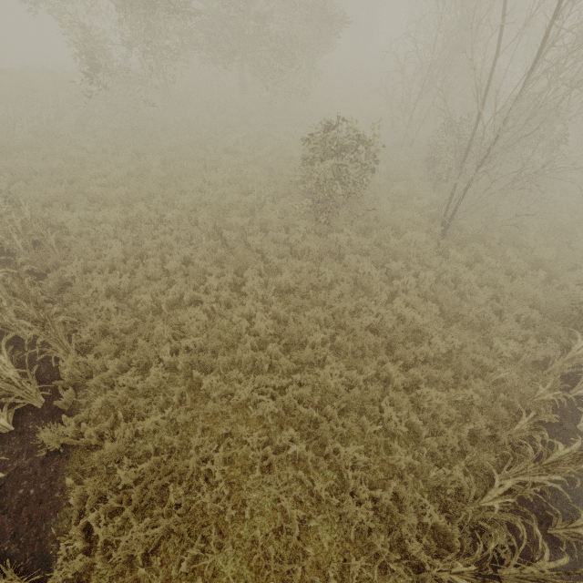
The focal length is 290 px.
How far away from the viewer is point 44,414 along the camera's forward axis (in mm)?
5434

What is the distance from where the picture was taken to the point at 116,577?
409 centimetres

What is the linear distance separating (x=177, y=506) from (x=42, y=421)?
2.71 m

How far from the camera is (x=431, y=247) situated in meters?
9.80

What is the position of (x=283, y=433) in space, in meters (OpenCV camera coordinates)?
(-0.14, 2.61, 5.38)

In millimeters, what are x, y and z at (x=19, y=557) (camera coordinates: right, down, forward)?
(-3862, 3785, 4141)

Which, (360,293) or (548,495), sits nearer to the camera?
(548,495)

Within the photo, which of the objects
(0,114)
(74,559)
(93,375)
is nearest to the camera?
(74,559)

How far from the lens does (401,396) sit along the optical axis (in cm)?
587

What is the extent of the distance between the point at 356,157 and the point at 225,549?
9990 mm

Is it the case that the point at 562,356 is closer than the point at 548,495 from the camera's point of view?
No

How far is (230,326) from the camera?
713cm

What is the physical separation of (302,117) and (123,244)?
14233 millimetres

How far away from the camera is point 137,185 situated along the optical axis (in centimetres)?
1074

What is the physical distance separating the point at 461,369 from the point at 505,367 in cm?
137

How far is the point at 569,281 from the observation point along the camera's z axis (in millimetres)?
9555

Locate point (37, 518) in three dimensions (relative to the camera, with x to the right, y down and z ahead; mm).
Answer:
(-3862, 3460, 4438)

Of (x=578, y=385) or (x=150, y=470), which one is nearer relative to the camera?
(x=150, y=470)

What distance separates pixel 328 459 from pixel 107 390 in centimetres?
437

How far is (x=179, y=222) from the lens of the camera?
388 inches

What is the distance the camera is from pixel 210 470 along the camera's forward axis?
16.7 ft

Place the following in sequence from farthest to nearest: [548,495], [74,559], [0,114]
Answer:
[0,114] → [548,495] → [74,559]
